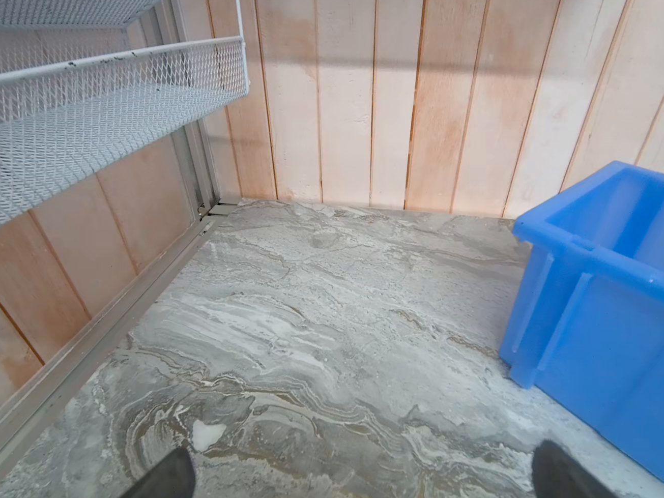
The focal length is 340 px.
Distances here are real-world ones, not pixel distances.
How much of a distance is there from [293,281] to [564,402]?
0.24 m

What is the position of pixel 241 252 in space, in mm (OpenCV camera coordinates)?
(-95, 4, 380)

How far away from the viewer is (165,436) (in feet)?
0.72

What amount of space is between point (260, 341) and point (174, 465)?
19.3cm

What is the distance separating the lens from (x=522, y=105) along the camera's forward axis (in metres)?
0.40

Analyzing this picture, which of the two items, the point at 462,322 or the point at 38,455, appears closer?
the point at 38,455

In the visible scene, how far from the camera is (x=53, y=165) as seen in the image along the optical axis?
0.574 feet

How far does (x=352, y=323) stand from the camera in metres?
0.29

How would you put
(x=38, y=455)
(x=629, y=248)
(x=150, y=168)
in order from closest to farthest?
(x=38, y=455) → (x=629, y=248) → (x=150, y=168)

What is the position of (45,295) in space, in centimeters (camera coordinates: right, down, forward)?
(-25.3, 4.0, 32.9)

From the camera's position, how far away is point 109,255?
0.39 metres

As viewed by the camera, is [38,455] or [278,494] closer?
[278,494]

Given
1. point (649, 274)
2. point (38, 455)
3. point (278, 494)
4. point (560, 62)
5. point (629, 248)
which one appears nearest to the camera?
point (649, 274)

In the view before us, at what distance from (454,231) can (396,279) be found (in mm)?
115

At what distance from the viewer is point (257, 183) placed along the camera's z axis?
0.52m

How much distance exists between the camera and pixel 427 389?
23.3cm

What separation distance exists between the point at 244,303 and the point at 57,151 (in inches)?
6.77

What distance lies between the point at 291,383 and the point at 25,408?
225 mm

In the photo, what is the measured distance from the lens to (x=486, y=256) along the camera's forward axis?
1.170 feet

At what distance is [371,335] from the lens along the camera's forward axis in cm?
27.5

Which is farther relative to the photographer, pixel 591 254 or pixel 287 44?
pixel 287 44

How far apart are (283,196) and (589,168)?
415 millimetres

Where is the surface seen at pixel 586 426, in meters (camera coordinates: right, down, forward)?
(0.166, 0.108, 0.202)
